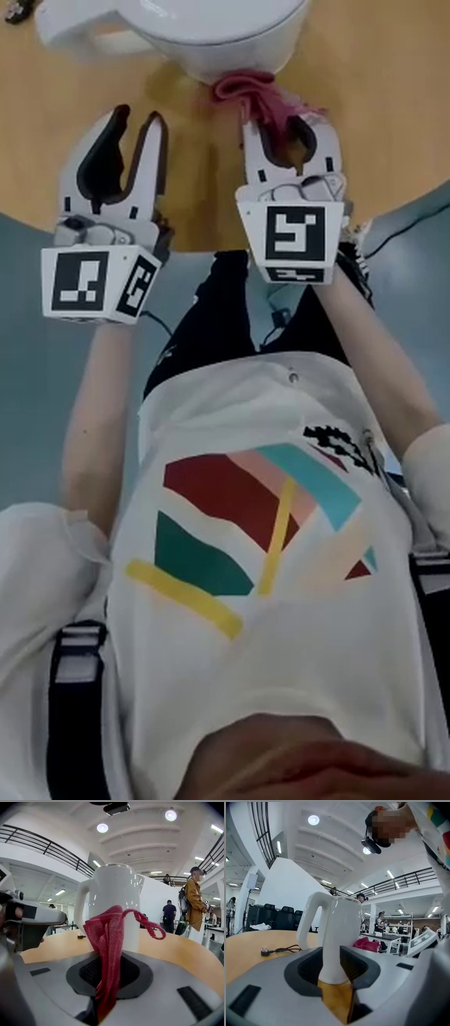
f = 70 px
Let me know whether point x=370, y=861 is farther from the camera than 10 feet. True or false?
true

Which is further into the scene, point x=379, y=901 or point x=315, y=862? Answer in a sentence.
Point x=315, y=862 is more distant.

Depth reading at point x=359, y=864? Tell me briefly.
19 feet or so.

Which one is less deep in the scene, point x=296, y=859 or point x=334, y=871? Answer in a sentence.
Point x=296, y=859 is closest.

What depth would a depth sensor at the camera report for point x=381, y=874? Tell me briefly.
Approximately 18 feet.

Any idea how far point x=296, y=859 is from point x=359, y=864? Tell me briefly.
Close to 21 feet.

